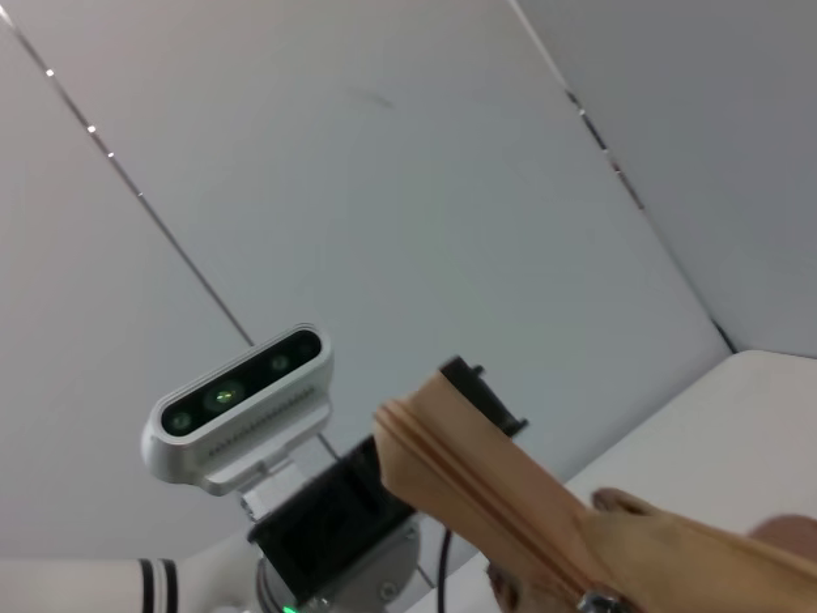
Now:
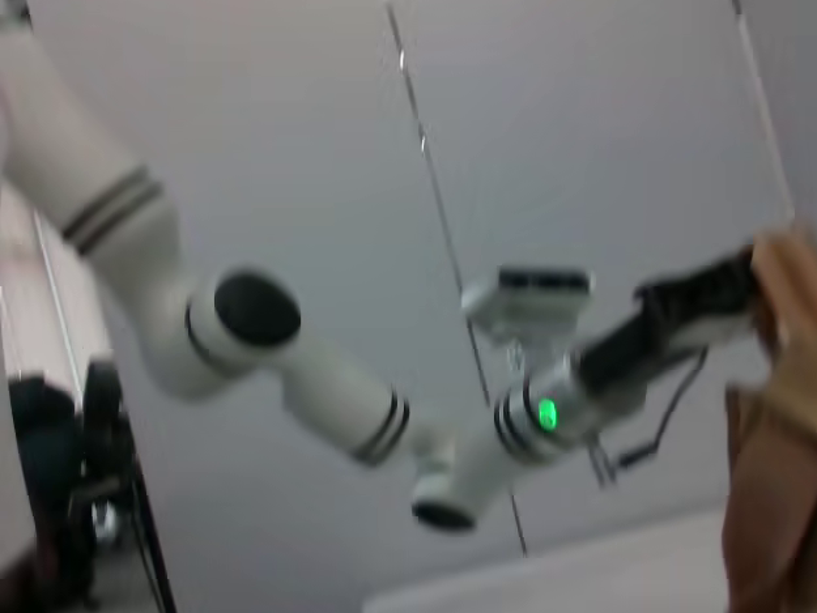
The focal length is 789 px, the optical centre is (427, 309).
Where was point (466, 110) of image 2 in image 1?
[153, 117]
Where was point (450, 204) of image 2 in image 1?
[182, 235]
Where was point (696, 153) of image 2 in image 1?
[438, 67]
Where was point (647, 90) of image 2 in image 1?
[356, 14]
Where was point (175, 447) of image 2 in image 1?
out of view
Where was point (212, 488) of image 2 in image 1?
out of view
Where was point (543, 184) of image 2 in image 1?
[281, 170]
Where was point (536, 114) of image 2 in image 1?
[239, 90]
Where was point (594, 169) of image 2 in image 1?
[332, 130]
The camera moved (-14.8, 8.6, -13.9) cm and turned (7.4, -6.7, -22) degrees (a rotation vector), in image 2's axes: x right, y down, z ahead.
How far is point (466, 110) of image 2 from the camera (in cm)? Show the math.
Same point in image 1: (153, 117)
Lens distortion: small
With the camera's turn undone = (153, 117) rotated by (-7.4, 6.7, 22) degrees = (324, 158)
Disparity in x = 324 - 466 = -142 px
Pixels from centre = 324 - 427 = -103 px
Depth = (focal length · move right - pixels from centre · move ahead) / disparity = (789 · (-14.8) - (-103) · (-13.9)) / (-142) = (-11677.2 - 1431.7) / (-142) = -13108.9 / (-142) = 92.3 cm
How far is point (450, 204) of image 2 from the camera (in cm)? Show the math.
Same point in image 1: (182, 235)
Lens distortion: small
With the camera's turn undone = (182, 235) rotated by (-7.4, 6.7, 22) degrees = (304, 269)
Disparity in x = 304 - 450 = -146 px
Pixels from centre = 304 - 427 = -123 px
Depth = (focal length · move right - pixels from centre · move ahead) / disparity = (789 · (-14.8) - (-123) · (-13.9)) / (-146) = (-11677.2 - 1709.7) / (-146) = -13386.9 / (-146) = 91.7 cm
